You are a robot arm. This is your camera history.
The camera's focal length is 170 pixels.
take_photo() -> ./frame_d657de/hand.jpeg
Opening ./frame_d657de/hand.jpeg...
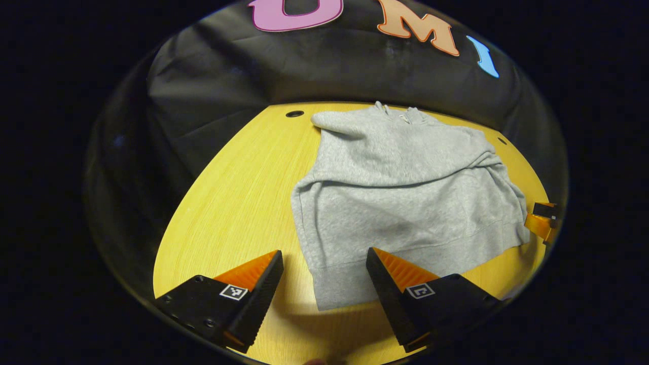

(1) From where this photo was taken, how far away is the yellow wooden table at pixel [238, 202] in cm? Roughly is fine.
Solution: 20
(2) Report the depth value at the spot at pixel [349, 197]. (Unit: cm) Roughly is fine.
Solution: 19
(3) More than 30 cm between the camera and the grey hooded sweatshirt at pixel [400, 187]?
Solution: No.
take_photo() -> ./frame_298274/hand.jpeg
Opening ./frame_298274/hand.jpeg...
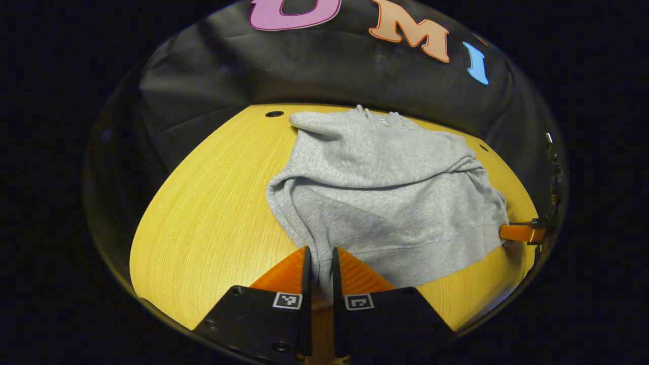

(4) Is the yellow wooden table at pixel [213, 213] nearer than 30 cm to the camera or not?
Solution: Yes.
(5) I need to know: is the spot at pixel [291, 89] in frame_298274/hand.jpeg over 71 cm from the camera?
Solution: No.
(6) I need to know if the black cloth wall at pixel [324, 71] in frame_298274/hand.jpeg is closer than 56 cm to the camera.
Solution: Yes.
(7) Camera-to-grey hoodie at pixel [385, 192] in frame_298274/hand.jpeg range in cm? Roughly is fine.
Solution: 19
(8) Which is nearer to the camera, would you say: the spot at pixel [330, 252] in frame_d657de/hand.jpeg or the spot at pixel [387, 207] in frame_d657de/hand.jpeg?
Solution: spot at pixel [330, 252] in frame_d657de/hand.jpeg
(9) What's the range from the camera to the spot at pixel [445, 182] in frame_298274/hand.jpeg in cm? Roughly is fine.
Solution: 19
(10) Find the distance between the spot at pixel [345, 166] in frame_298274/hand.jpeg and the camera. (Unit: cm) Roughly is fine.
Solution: 21
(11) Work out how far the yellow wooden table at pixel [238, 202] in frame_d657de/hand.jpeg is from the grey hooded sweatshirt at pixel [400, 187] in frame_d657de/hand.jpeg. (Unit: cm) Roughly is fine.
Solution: 22
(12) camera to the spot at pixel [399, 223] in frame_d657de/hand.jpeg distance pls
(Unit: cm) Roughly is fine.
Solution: 15
